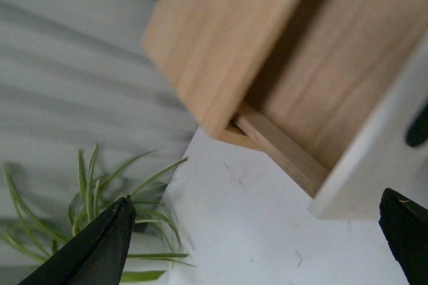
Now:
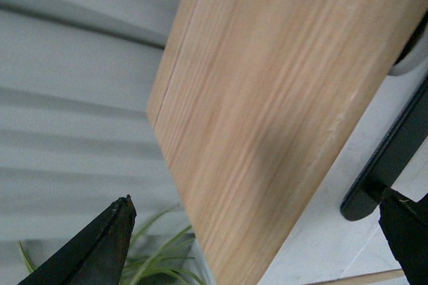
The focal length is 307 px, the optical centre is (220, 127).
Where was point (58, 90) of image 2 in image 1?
[64, 17]
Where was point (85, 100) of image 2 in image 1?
[86, 31]
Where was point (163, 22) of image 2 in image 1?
out of view
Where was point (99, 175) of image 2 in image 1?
[87, 108]
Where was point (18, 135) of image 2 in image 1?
[22, 55]
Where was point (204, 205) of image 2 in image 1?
[194, 81]
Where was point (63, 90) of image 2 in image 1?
[68, 18]
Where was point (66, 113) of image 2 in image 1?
[66, 42]
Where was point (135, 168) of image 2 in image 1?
[120, 106]
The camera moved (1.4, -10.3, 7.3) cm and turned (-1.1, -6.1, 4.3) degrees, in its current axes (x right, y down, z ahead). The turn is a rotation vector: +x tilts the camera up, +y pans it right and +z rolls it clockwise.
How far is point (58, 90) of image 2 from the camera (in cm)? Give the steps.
Same point in image 1: (64, 17)
Lens distortion: small
Without the rotation = (64, 17) rotated by (1.1, 6.1, -4.3) degrees = (95, 26)
Disparity in y = 26 − 90 = -64 px
Pixels from centre = 26 − 127 = -101 px
Depth = (focal length × move down − pixels from centre × move ahead) ÷ disparity = (307 × (-10.3) − (-101) × 7.3) ÷ (-64) = (-3162.1 − (-737.3)) ÷ (-64) = -2424.8 ÷ (-64) = 37.9 cm
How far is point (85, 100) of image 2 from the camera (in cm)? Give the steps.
Same point in image 1: (86, 31)
Lens distortion: small
Without the rotation = (86, 31) rotated by (1.1, 6.1, -4.3) degrees = (116, 37)
Disparity in y = 37 − 100 = -63 px
Pixels from centre = 37 − 127 = -90 px
Depth = (focal length × move down − pixels from centre × move ahead) ÷ disparity = (307 × (-10.3) − (-90) × 7.3) ÷ (-63) = (-3162.1 − (-657)) ÷ (-63) = -2505.1 ÷ (-63) = 39.8 cm
